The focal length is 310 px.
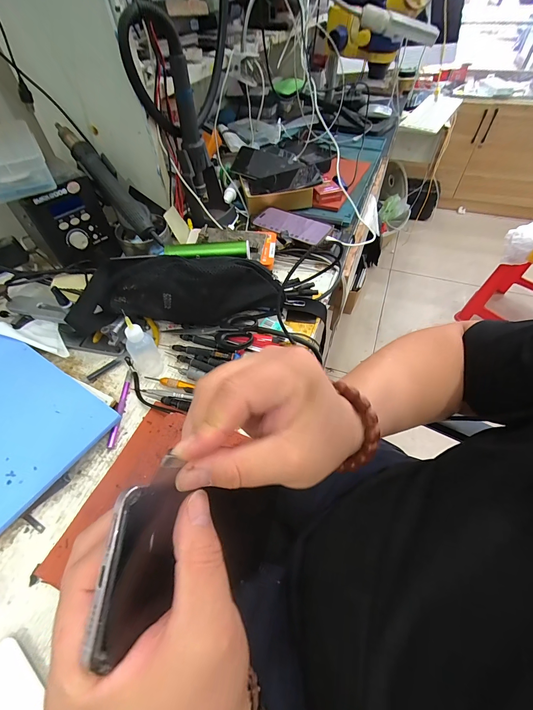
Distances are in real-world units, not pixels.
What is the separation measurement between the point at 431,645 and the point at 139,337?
0.40 m

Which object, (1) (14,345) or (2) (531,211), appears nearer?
(1) (14,345)

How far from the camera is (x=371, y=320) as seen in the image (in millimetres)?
1583

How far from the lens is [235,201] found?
739 mm

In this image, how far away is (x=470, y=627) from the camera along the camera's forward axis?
188mm

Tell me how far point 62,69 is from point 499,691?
0.87 m

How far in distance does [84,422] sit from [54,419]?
0.04m

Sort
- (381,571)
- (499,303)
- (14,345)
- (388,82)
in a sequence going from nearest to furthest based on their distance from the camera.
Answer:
(381,571)
(14,345)
(388,82)
(499,303)

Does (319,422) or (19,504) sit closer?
(319,422)

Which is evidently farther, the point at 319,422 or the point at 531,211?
the point at 531,211

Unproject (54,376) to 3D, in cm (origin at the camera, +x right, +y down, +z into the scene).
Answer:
(-29.0, 3.0, 41.8)

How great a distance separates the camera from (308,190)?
0.68 meters

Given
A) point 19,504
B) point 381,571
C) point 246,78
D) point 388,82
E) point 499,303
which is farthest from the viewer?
point 499,303

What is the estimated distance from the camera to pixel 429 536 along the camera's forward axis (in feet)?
0.80

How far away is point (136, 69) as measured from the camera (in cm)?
47.2

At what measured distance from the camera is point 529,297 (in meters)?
1.68

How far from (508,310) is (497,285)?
417 millimetres

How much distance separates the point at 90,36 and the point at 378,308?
1492 millimetres

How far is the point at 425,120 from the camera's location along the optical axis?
1.34m

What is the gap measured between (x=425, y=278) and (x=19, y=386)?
1981 millimetres

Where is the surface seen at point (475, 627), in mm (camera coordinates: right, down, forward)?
(127, 166, 186)

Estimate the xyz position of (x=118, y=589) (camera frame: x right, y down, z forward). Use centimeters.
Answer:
(-7.3, 11.5, 15.0)

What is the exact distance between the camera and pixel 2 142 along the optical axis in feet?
1.85
